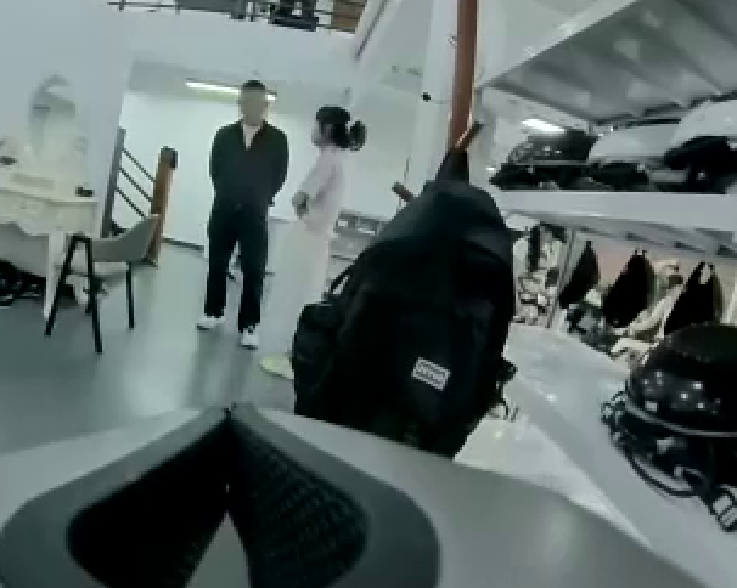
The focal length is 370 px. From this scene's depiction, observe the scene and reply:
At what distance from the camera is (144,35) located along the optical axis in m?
2.996

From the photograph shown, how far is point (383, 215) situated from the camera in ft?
15.093

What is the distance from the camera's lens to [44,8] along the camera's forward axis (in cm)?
142.3

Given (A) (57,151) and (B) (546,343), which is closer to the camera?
(B) (546,343)

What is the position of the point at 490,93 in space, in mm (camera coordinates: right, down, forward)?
(480, -699, 1262)

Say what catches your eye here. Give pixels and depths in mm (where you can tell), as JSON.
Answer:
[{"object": "backpack", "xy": [414, 314]}, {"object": "pole", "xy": [465, 20], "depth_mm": 517}]

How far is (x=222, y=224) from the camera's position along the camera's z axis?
2.276m

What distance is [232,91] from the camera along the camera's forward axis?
3.648 m

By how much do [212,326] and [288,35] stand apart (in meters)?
3.388

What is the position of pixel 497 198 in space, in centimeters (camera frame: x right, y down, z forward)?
(38.0, -26.4, 107.6)

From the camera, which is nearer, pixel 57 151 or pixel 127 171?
pixel 57 151

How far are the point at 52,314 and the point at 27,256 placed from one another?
69.4cm

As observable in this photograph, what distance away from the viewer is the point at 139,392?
1.465m

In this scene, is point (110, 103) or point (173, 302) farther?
point (173, 302)

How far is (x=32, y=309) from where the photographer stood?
162.6 centimetres

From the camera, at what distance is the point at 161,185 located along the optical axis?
3102mm

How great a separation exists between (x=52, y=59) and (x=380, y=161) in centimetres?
363.9

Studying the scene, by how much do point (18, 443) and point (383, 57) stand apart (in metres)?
3.583
